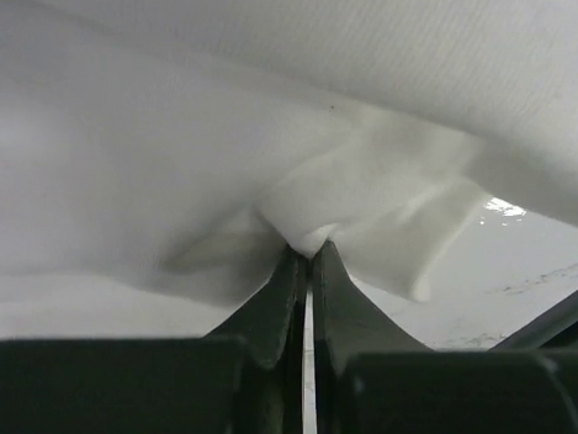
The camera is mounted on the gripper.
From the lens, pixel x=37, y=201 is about 140 mm away.
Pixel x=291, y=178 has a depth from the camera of 138 mm.
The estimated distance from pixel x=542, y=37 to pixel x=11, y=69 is 121 mm.
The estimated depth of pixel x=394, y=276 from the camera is 162 mm.
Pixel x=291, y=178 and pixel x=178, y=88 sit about 40 mm from each other.
